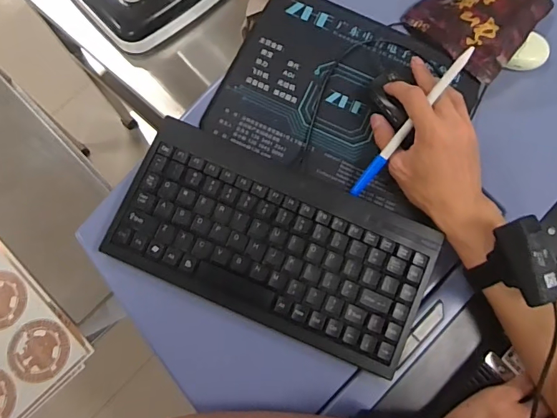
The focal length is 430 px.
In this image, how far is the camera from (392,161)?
1.377 feet

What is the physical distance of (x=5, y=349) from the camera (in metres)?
0.647

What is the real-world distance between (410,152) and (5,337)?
0.645 metres

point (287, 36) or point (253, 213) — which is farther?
point (287, 36)

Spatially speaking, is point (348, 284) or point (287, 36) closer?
point (348, 284)

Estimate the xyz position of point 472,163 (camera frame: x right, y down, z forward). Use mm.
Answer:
(181, -43, 398)

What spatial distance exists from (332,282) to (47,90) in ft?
6.185

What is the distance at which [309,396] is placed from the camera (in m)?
0.392

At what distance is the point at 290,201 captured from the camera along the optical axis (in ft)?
1.338

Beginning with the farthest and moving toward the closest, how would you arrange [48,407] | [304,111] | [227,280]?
[48,407] → [304,111] → [227,280]

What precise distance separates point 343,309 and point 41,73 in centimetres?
194.4

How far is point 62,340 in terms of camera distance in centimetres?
65.1

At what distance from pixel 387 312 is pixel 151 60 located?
0.663 m

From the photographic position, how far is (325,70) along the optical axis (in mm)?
466

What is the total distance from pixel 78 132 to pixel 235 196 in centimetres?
118.9

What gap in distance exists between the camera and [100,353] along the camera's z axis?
1251 mm

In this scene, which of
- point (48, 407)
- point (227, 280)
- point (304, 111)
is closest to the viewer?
point (227, 280)

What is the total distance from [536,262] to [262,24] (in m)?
0.363

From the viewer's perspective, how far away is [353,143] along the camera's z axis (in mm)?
450

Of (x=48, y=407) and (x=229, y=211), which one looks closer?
(x=229, y=211)

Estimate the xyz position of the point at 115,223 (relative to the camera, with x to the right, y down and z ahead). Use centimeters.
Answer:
(-15.6, 1.4, 40.6)

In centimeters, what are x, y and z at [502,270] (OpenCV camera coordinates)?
(19.5, 5.3, 37.1)

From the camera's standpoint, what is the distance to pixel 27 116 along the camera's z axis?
727mm
